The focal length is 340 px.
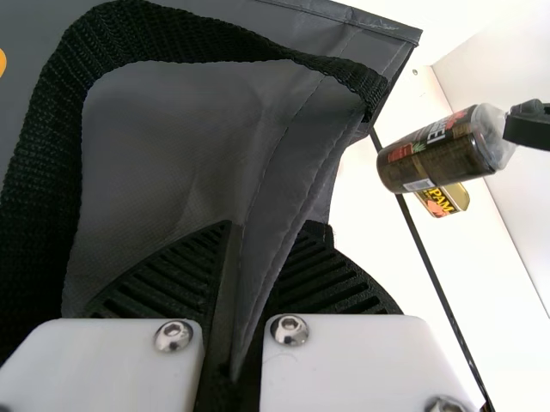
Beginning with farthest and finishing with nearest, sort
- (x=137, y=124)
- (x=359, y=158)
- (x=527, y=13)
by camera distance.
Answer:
(x=527, y=13) > (x=359, y=158) > (x=137, y=124)

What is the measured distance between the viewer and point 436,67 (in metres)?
0.732

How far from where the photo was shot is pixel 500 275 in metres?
0.618

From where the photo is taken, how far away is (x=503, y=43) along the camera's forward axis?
631 millimetres

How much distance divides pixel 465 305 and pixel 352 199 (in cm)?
26.8

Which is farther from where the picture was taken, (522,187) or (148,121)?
(522,187)

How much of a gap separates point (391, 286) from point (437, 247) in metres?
0.140

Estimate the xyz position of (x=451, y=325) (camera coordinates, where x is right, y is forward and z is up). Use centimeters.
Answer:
(26.8, 50.4, -19.0)

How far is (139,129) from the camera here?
0.188 m

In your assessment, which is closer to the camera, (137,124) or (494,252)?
(137,124)

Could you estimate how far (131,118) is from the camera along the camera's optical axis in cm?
18.8

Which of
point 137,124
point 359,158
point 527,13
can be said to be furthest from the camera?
point 527,13

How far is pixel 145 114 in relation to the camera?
192 mm

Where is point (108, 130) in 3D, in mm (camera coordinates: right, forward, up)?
(-90, 180, 38)

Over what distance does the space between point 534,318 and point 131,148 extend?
0.773 metres

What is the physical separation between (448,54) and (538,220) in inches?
15.06

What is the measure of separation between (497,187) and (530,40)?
0.275 metres

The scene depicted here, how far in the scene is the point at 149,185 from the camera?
177 millimetres

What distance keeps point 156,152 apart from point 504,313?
0.661 meters

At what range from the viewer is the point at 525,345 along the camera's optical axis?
0.592 meters

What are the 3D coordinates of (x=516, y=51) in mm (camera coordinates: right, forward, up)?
(449, 615, 276)

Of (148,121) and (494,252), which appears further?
(494,252)

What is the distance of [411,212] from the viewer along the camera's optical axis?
0.533 metres
